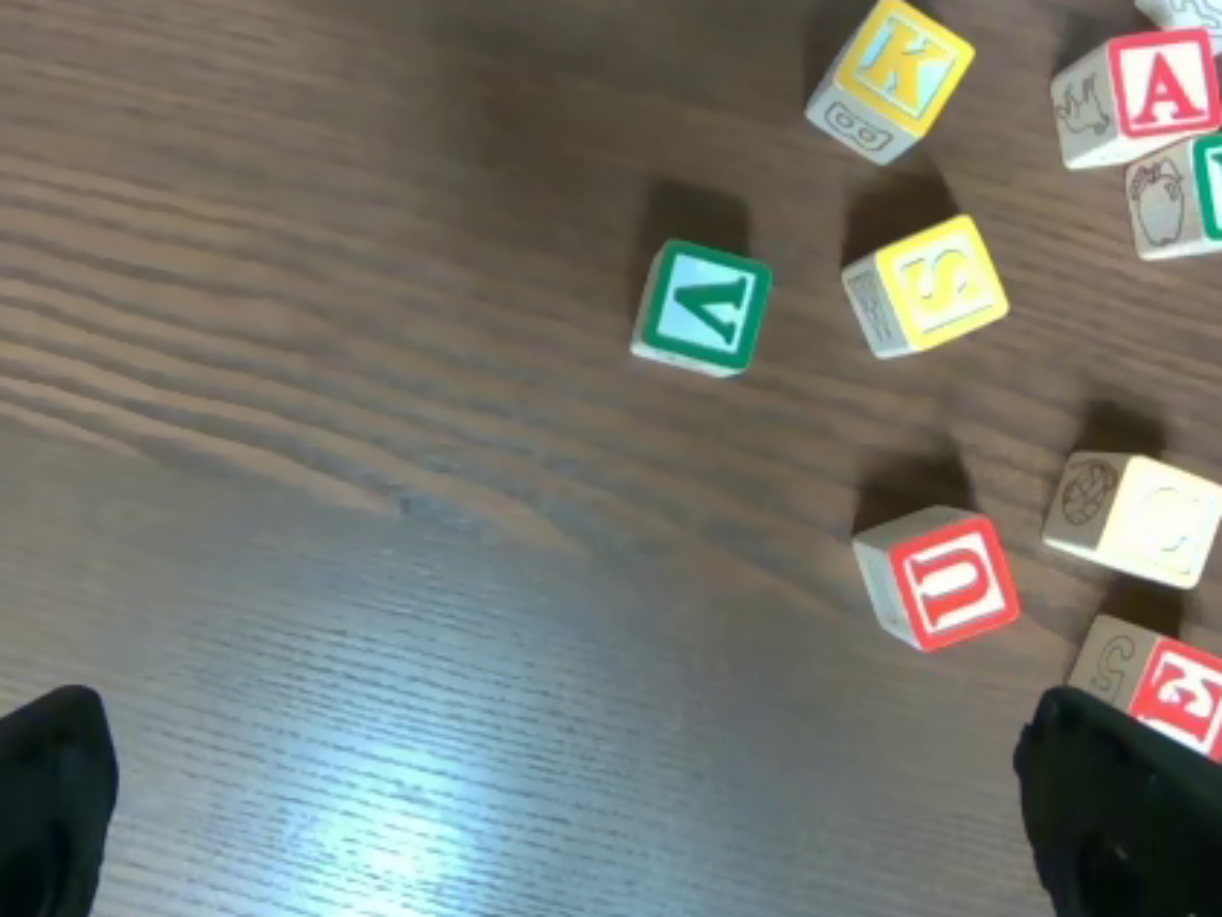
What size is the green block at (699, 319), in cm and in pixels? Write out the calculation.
True span: about 3.4 cm
Edges: (686, 370), (718, 250)
Span in the image = sqrt((718 - 686)^2 + (370 - 250)^2) = 124 px
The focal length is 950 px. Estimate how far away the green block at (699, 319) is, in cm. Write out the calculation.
Distance = focal length * true span / span in the image = 950 * 3.4 / 124 = 26.0 cm
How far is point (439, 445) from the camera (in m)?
0.285
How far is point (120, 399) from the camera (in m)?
0.284
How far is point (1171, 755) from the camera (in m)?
0.078
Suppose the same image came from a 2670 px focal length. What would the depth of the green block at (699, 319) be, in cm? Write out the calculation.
Distance = focal length * true span / span in the image = 2670 * 3.4 / 124 = 73.2 cm
